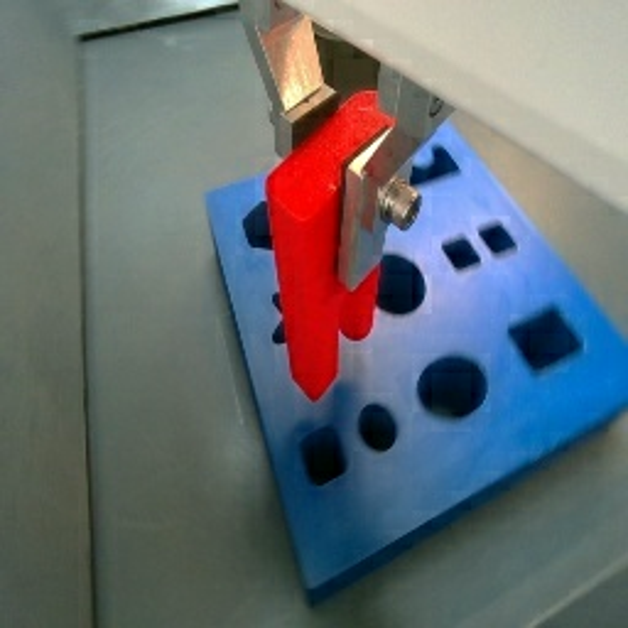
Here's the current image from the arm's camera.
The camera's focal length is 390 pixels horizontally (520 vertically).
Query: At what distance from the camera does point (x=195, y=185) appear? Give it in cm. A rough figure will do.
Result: 39 cm.
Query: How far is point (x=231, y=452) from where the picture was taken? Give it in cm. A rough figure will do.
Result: 26 cm.
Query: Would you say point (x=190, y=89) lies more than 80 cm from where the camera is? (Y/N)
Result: N.
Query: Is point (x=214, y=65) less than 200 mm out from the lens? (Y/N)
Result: N.
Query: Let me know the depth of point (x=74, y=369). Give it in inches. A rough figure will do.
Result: 11 in.
